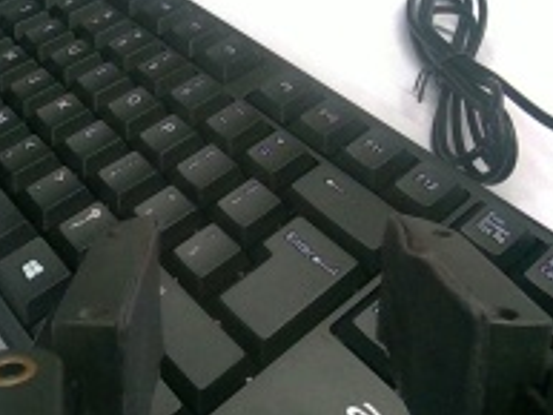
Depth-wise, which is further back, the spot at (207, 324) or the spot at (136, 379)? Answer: spot at (207, 324)
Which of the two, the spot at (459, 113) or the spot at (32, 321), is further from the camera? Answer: spot at (459, 113)
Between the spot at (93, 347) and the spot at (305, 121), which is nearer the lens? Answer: spot at (93, 347)
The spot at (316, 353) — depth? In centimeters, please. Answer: 14.9
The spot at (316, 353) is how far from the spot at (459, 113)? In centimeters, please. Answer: 11.6
